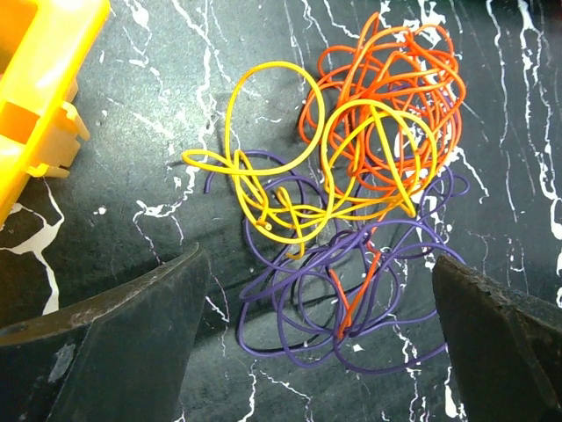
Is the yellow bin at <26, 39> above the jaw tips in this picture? Yes.
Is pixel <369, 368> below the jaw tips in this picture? Yes.
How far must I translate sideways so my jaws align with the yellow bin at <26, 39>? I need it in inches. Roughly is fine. Left by 2in.
